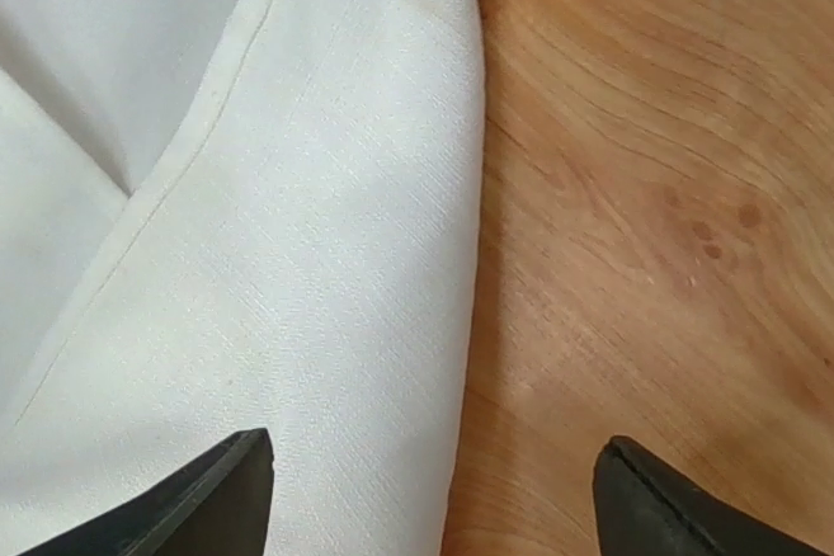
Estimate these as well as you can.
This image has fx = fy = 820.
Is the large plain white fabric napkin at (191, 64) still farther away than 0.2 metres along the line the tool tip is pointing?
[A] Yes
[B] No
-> [B]
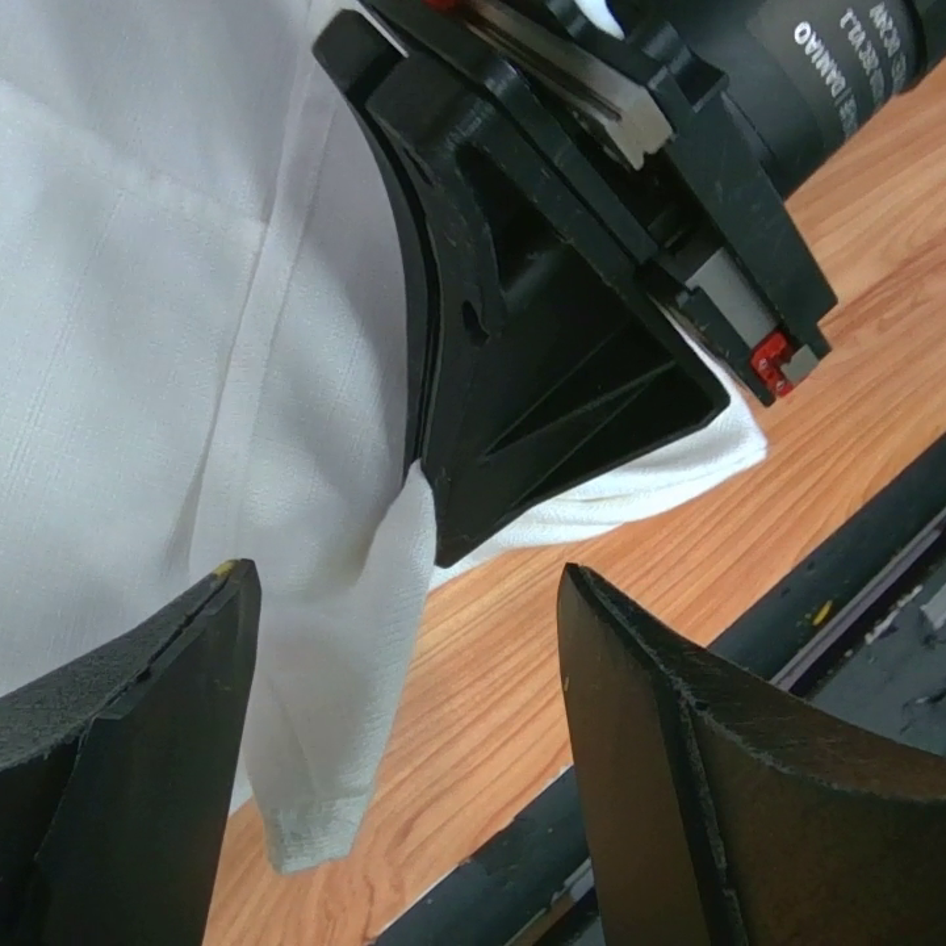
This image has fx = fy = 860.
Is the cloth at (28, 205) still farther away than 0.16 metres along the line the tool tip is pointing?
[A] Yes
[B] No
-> [B]
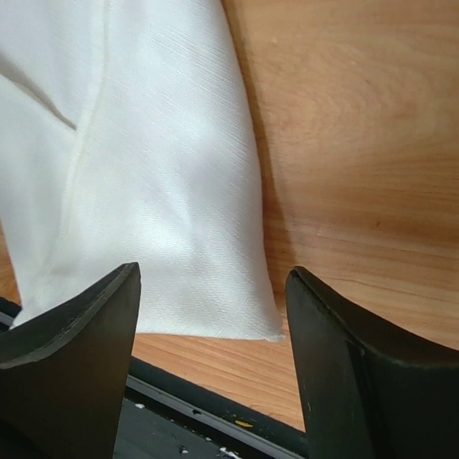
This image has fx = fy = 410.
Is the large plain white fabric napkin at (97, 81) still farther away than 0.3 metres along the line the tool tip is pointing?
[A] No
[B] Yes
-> [A]
